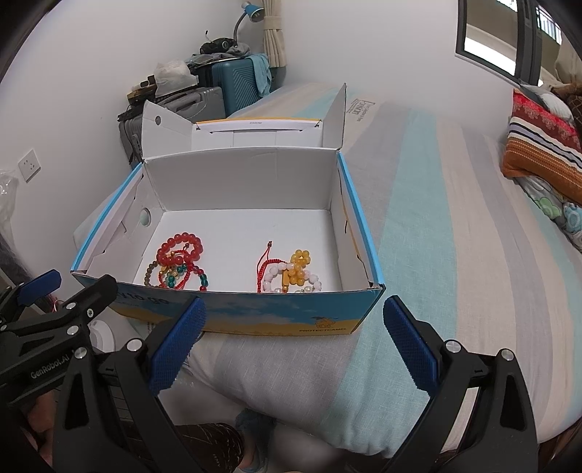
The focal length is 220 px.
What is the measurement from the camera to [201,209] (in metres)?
0.40

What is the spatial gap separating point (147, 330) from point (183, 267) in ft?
0.40

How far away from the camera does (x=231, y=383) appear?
0.744 ft

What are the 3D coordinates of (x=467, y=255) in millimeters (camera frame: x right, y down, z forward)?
(322, 33, 334)

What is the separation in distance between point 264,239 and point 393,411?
1.006 feet

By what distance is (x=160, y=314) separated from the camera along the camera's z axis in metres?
0.21

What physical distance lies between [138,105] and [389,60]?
1.23m

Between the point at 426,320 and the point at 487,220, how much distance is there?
373mm

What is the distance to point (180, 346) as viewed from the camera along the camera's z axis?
77 millimetres

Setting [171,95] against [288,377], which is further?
[171,95]

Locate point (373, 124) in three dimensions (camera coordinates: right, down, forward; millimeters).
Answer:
(309, -456, 788)

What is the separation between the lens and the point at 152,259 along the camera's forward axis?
31.9cm

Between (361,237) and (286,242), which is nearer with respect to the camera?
(361,237)

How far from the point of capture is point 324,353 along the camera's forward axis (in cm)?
24.0

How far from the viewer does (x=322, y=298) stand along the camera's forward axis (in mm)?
176

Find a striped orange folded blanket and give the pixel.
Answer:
(542, 149)

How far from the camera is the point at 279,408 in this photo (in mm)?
207

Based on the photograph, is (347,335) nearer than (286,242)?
Yes
